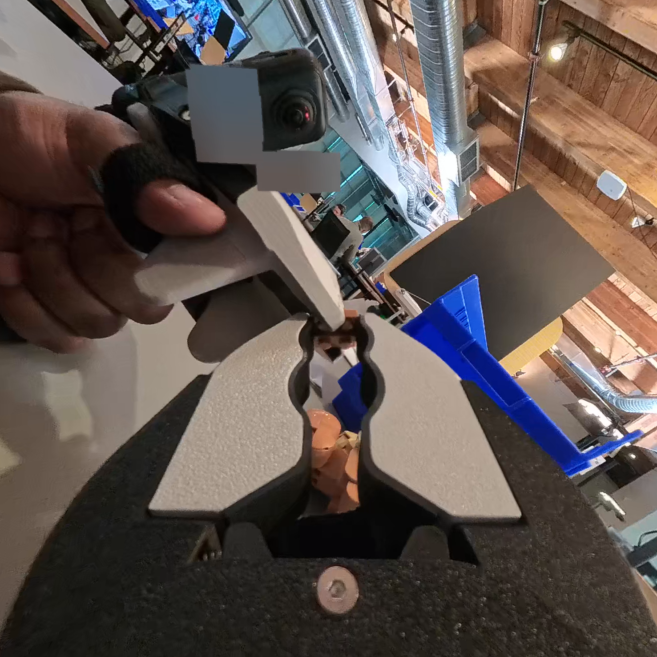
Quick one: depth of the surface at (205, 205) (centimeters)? 12 cm.
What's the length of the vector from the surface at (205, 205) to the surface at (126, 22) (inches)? 226 in.
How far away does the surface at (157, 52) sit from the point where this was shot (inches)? 124 in.
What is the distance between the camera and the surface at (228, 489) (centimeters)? 7 cm.
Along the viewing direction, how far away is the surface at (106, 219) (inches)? 6 in.
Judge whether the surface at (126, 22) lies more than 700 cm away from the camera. No.
